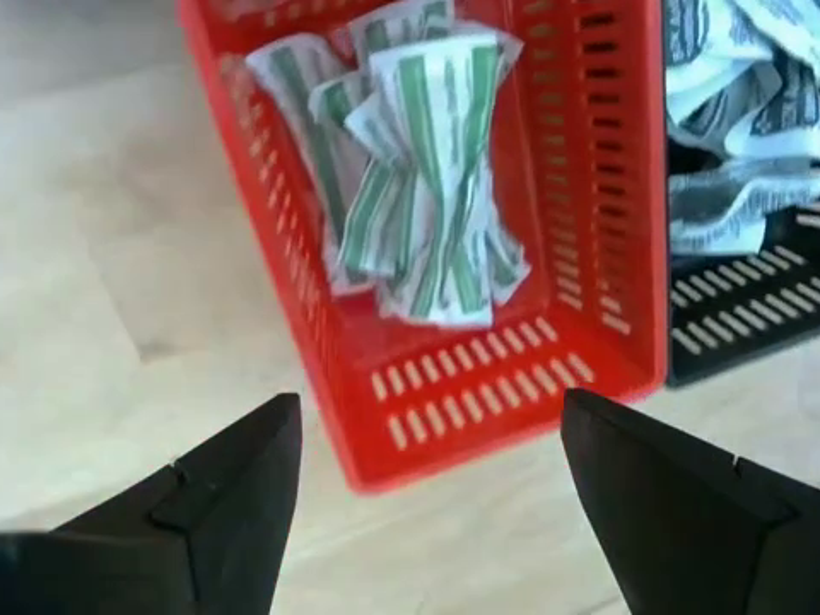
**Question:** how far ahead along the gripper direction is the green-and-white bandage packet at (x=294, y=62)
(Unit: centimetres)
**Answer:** 8.6cm

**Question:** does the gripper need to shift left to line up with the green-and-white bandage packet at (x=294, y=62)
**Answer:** Yes

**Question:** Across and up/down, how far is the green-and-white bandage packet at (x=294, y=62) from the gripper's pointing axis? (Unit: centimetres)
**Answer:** Left: 3.5cm, up: 7.0cm

